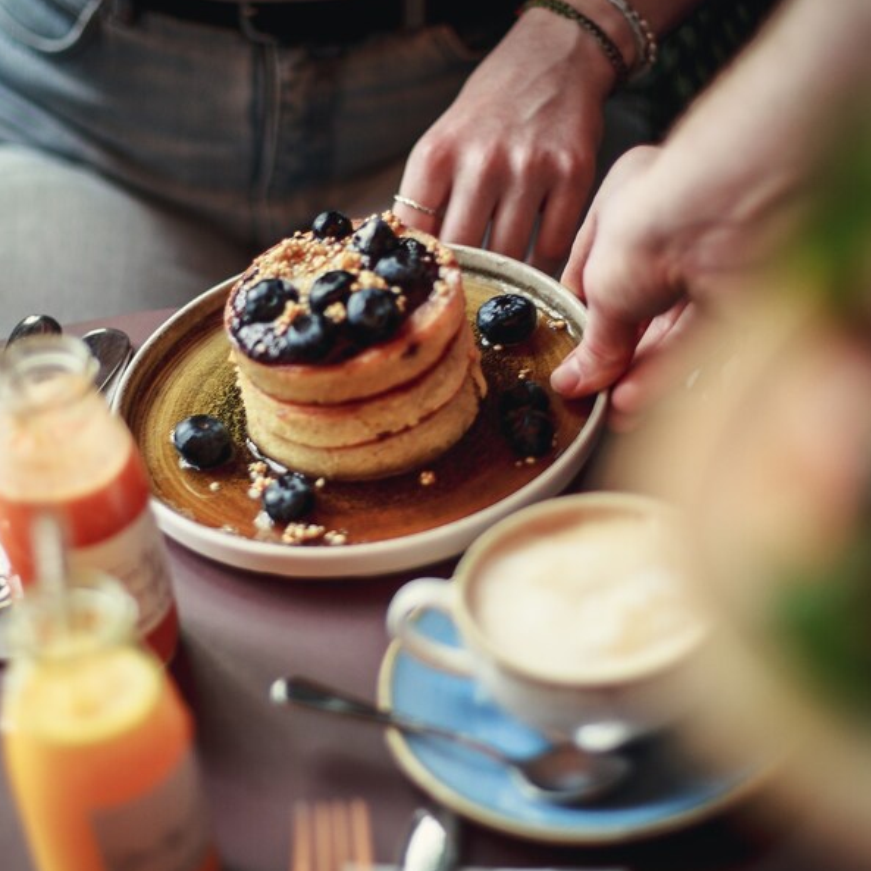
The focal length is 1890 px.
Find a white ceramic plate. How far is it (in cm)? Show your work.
Location: (391, 497)
Edges: (149, 464), (602, 419)
Size in pixels = √((602 - 149)² + (464 - 419)²) = 455 px
Real size ≈ 21.1 cm
Depth = focal length · real size / size in pixels = 1890 · 21.1 / 455 = 87.6 cm
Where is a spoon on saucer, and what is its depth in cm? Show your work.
Location: (528, 770)
Edges: (270, 685), (623, 780)
Size in pixels = √((623 - 270)² + (780 - 685)²) = 366 px
Real size ≈ 13.5 cm
Depth = focal length · real size / size in pixels = 1890 · 13.5 / 366 = 69.7 cm
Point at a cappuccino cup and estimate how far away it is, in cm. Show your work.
Location: (570, 617)
Edges: (387, 613), (707, 617)
Size in pixels = √((707 - 387)² + (617 - 613)²) = 320 px
Real size ≈ 11.8 cm
Depth = focal length · real size / size in pixels = 1890 · 11.8 / 320 = 69.7 cm
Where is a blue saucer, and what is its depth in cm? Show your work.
Location: (495, 786)
Edges: (379, 694), (707, 817)
Size in pixels = √((707 - 379)² + (817 - 694)²) = 350 px
Real size ≈ 13.0 cm
Depth = focal length · real size / size in pixels = 1890 · 13.0 / 350 = 70.2 cm
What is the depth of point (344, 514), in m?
0.865
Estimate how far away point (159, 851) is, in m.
0.640
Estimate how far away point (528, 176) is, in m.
1.017
